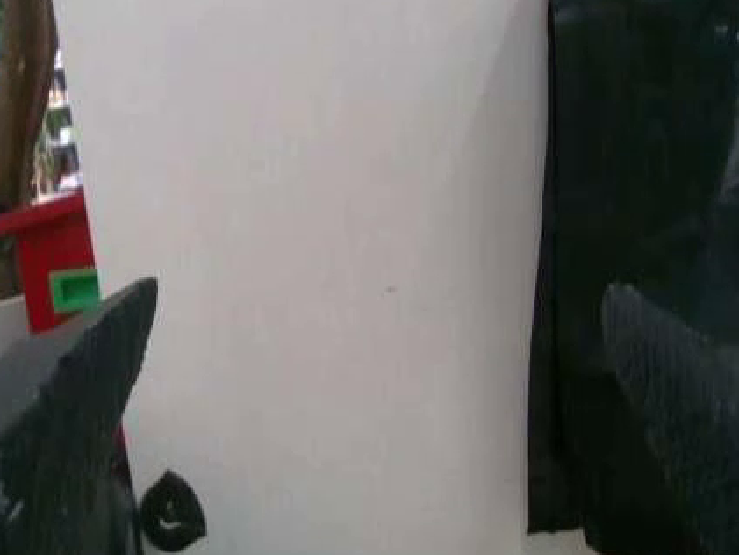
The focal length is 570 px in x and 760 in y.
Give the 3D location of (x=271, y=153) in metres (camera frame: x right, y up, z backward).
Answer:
(-0.086, 0.081, -0.499)

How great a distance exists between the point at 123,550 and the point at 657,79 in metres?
0.523

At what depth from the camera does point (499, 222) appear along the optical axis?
0.511 metres

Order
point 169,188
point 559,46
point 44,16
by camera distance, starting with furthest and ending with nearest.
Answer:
point 44,16
point 169,188
point 559,46

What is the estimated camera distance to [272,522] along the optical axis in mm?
562

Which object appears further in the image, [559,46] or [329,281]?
[329,281]

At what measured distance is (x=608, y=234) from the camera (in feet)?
1.426

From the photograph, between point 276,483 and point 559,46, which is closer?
point 559,46

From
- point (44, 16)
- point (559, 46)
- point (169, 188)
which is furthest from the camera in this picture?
point (44, 16)

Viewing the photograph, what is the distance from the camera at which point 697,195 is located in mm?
446

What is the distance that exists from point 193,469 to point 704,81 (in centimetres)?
50.0

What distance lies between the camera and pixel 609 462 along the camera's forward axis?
48.0 centimetres

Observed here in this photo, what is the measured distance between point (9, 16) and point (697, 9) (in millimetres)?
855

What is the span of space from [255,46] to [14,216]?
0.395m

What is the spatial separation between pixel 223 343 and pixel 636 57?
38.1cm

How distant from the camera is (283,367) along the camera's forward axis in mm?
534

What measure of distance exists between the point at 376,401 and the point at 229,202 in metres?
0.194

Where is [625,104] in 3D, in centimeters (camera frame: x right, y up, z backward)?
(18.1, 9.2, -42.1)

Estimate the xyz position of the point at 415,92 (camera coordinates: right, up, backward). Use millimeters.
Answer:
(38, 117, -491)

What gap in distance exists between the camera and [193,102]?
1.609 ft

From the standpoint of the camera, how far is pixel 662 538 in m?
0.499

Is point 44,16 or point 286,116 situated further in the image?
point 44,16

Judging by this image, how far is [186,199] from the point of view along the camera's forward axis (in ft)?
1.657
